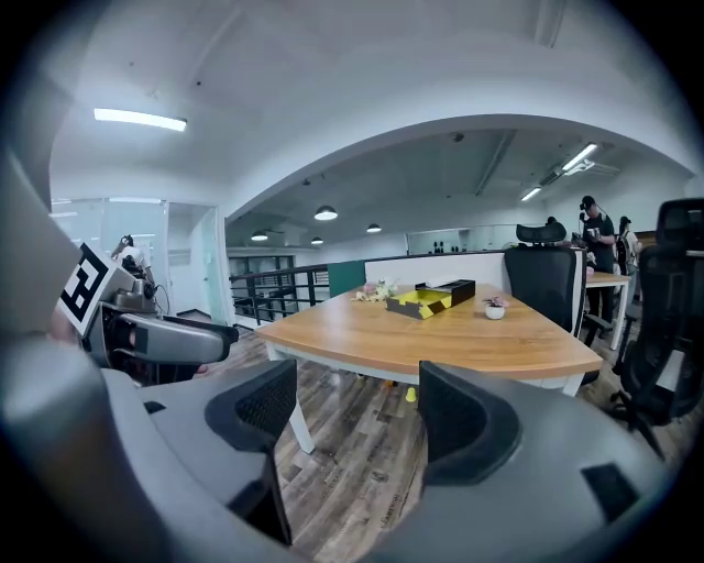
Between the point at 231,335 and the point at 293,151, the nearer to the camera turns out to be the point at 231,335.
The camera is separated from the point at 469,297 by 2.3 ft.
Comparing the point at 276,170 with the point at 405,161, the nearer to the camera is the point at 276,170.
